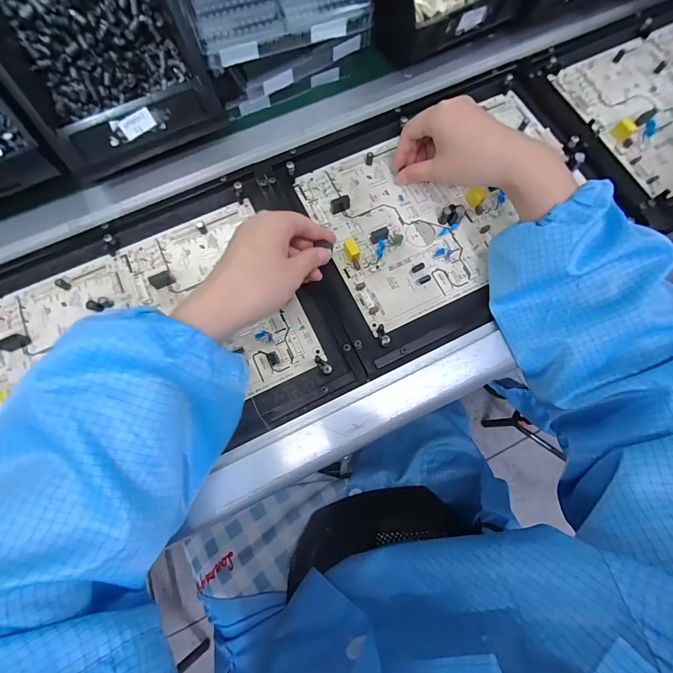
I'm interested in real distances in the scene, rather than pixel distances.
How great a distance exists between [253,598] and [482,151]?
1.758ft

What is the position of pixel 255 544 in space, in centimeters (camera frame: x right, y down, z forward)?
(-10.3, 26.5, 43.5)

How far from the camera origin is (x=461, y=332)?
0.326m

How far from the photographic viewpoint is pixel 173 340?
187mm

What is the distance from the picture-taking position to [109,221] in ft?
1.161

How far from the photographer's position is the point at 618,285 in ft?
0.877

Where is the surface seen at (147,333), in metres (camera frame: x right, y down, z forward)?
(-0.099, -0.001, 0.181)

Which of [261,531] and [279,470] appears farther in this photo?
[261,531]

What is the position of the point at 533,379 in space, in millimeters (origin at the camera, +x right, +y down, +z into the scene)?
(182, 41, 317)

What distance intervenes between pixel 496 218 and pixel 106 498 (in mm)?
403

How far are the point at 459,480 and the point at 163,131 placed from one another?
1.728ft

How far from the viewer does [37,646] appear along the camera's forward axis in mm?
162

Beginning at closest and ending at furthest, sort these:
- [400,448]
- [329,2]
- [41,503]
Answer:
[41,503], [329,2], [400,448]

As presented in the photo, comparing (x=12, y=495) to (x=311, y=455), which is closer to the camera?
(x=12, y=495)

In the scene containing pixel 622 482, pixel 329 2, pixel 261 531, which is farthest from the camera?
pixel 261 531

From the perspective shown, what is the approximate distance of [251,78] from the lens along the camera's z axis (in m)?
0.358

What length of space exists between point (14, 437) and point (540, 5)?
59.4cm

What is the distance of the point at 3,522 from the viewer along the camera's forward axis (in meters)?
0.170

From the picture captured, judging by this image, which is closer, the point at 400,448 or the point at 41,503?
the point at 41,503

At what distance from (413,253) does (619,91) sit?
1.094ft

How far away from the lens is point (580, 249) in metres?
0.268

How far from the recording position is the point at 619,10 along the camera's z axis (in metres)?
0.426

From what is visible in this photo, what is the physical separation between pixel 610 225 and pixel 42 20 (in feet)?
1.761
